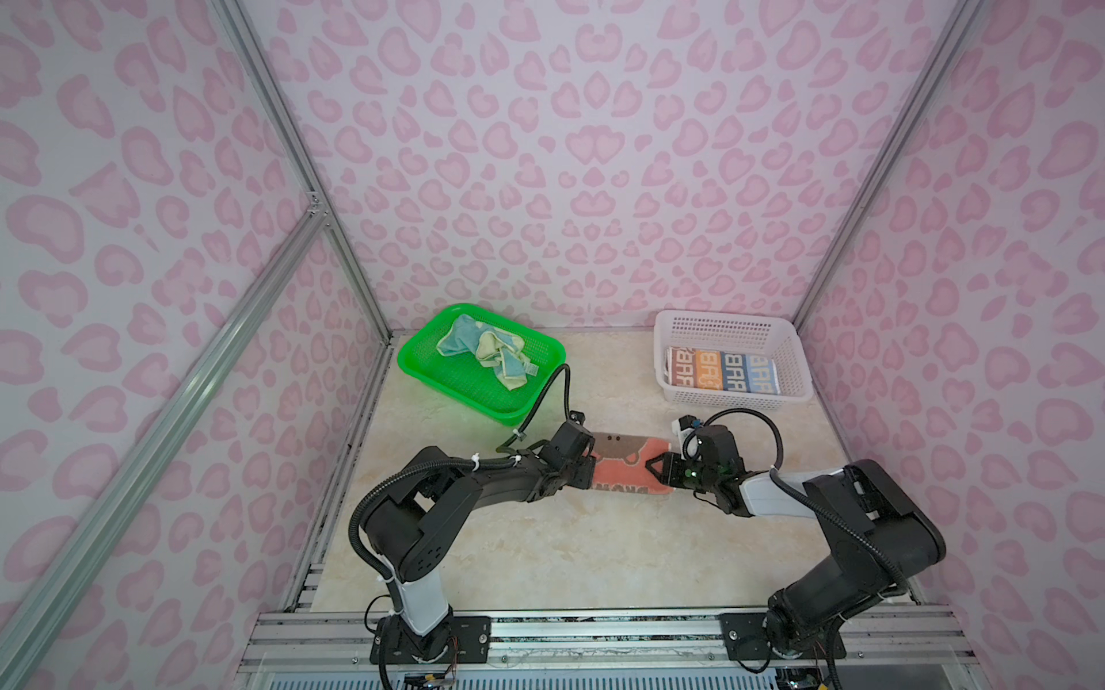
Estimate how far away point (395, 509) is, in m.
0.496
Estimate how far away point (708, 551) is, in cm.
84.9
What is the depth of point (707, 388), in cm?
105.7
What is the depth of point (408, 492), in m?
0.497
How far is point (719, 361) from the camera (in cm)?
110.1
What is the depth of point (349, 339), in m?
1.095
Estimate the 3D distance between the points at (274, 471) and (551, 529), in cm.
54.8
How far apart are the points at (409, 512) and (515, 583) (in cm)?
40.5
